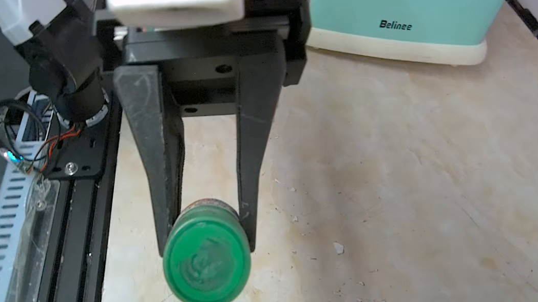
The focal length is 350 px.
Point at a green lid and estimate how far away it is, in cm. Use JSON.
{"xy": [208, 251], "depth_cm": 12.9}
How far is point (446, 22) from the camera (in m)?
0.478
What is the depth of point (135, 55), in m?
0.147
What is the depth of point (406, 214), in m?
0.419
